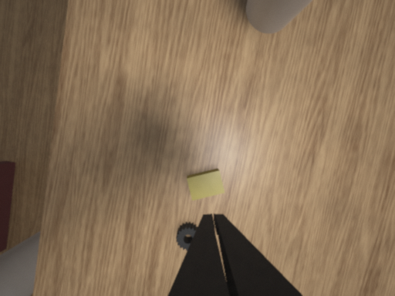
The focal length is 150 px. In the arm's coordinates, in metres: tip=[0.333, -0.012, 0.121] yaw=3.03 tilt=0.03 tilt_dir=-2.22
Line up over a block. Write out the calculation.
Block: pixel (205, 184)
Going straight down, the gripper lands at: (203, 179)
Error right in the image ≈ 0.002 m
Error up in the image ≈ -0.007 m
Image right, in the arm's axes = (cos(yaw), sin(yaw)) = (cos(3.03), sin(3.03)) = (-0.994, 0.111)
Image up, in the arm's axes = (-sin(yaw), cos(yaw)) = (-0.111, -0.994)
Move = error right × image right + error up × image up = 0.002 × (-0.994, 0.111) + (-0.007) × (-0.111, -0.994) = (-0.001, 0.007) m
Target = tip + move = (0.333, -0.012) + (-0.001, 0.007) = (0.332, -0.005) m
Length of the move = √((-0.001)² + 0.007²) = 0.007 m
Already lined up (within 0.02 m)? 0.007 < 0.02, so yes
